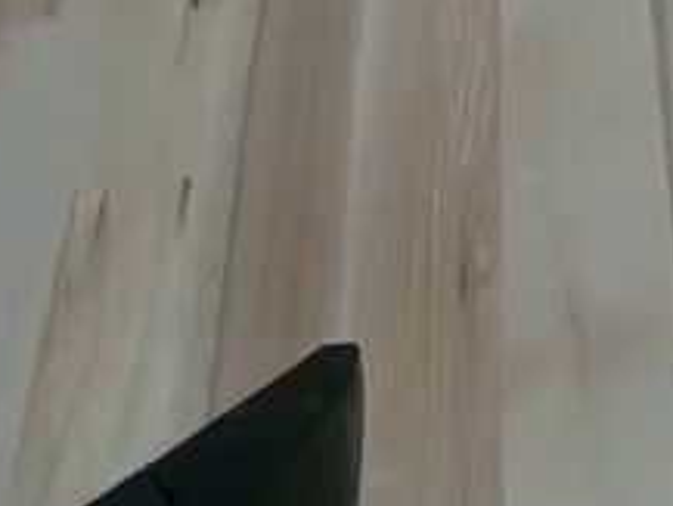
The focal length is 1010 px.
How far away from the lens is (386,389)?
25.1cm

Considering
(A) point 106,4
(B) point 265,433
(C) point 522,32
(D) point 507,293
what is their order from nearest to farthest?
1. (B) point 265,433
2. (D) point 507,293
3. (C) point 522,32
4. (A) point 106,4

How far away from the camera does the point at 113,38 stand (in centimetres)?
33.8

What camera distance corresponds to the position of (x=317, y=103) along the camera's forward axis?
29.8 centimetres

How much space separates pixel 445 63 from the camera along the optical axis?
0.949 feet

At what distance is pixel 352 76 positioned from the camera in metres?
0.30

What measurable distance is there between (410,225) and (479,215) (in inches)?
0.73

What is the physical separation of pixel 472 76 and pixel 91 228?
12.0 cm

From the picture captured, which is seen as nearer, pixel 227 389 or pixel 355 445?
pixel 355 445

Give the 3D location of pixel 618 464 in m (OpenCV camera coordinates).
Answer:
(0.064, 0.048, 0.224)

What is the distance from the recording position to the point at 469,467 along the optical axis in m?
0.23

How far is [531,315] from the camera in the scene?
246 millimetres

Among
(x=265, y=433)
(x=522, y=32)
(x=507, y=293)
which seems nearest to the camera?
(x=265, y=433)

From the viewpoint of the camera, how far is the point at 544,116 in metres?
0.27

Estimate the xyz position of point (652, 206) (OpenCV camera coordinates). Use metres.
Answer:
(0.081, -0.012, 0.248)

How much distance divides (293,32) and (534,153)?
0.300 ft

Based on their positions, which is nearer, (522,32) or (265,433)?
(265,433)

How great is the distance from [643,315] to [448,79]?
0.301 feet

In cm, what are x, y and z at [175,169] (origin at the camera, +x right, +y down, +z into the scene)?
(-4.6, -2.5, 30.4)

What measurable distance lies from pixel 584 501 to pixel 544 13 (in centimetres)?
14.0

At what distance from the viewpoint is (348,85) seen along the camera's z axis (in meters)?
0.30

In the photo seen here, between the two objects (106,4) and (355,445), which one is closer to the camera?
(355,445)

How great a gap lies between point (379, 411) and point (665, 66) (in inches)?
4.73
